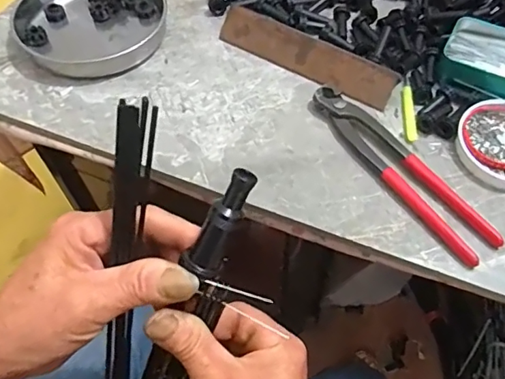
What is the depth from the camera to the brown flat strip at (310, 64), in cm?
47.8
